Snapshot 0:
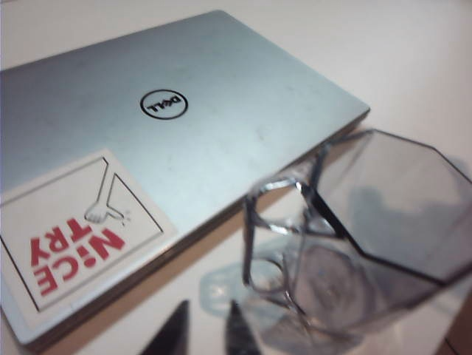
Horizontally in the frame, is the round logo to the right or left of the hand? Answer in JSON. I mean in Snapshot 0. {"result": "left"}
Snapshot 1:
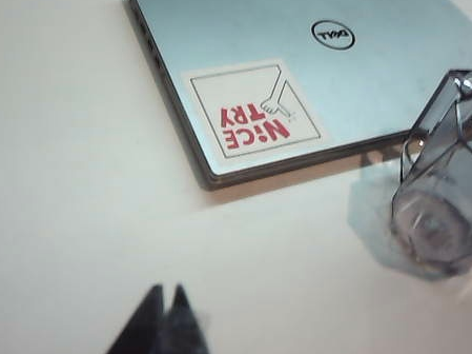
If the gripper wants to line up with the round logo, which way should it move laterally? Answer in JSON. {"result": "right"}
